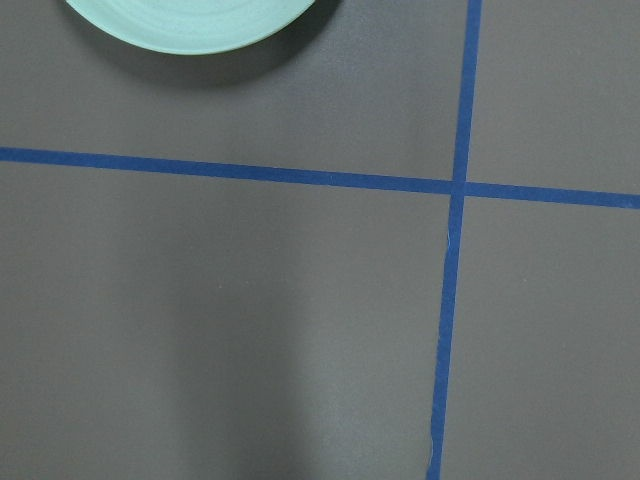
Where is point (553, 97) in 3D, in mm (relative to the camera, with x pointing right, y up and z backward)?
(169, 102, -334)

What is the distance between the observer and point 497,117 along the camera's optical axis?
13.19 inches

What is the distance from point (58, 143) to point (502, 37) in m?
0.334

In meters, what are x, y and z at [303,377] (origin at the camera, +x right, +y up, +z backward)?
(-0.012, -0.104, -0.343)

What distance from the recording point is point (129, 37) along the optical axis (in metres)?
0.309

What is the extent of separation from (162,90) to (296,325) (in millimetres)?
199

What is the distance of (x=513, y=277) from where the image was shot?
33.8 centimetres

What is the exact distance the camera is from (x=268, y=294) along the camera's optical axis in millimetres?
342

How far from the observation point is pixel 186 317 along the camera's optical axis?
0.343 metres

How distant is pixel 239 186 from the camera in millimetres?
339

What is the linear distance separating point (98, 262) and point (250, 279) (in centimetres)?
11.4

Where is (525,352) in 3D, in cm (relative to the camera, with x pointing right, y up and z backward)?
(15.1, -8.4, -34.0)

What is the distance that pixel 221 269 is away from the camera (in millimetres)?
341

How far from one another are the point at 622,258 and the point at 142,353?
1.184 feet

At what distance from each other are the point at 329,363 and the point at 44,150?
263 millimetres

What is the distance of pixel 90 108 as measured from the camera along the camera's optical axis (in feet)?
1.113

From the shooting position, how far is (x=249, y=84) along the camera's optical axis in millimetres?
337

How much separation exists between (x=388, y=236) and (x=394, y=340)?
0.077 m
